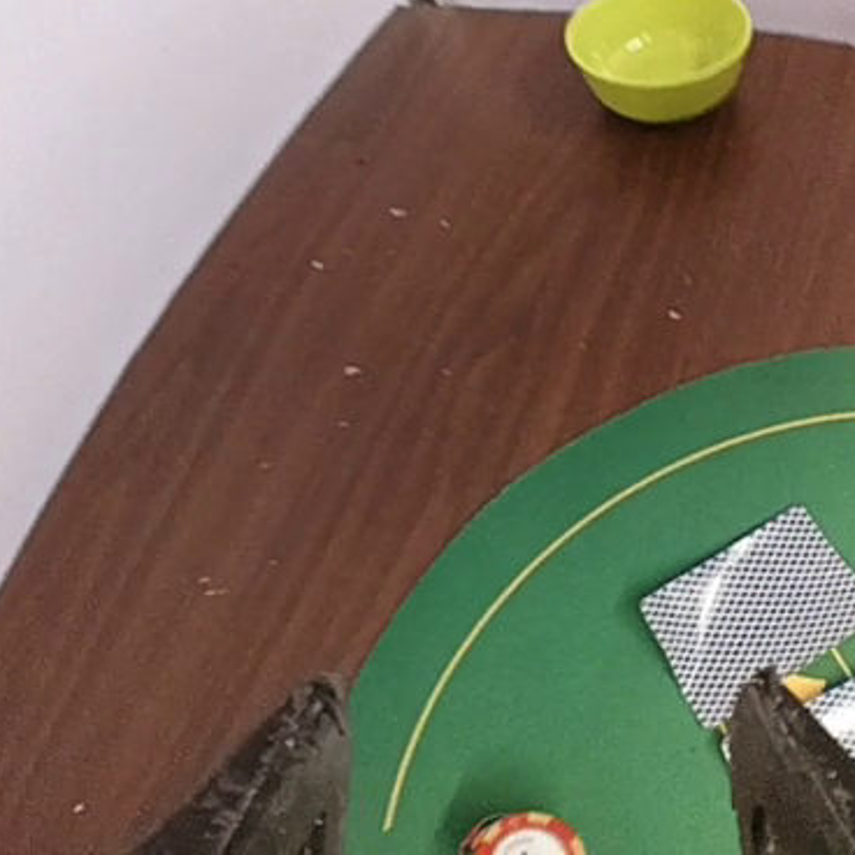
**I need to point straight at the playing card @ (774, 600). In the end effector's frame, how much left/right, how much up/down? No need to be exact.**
right: 4 inches, then down: 6 inches

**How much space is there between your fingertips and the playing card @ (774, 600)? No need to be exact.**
9 inches

